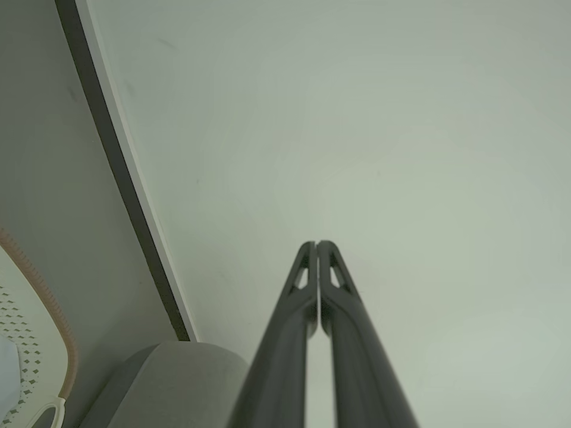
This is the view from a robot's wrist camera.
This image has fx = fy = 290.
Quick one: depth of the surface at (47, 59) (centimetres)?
Around 54.7 centimetres
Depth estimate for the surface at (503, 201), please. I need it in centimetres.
Around 62.2 centimetres
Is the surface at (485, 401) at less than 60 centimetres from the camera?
No
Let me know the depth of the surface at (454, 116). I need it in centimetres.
Around 55.7 centimetres
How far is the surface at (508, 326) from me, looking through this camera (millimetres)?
Around 792 millimetres
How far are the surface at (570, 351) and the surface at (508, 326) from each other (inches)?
Around 10.5 inches
